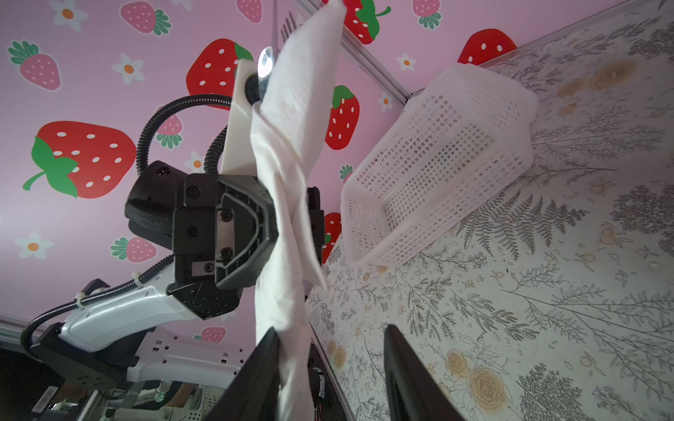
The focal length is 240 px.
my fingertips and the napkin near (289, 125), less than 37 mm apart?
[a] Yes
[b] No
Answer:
b
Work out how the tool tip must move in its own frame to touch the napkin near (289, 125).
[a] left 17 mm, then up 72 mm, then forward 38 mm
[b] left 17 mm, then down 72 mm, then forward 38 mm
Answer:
a
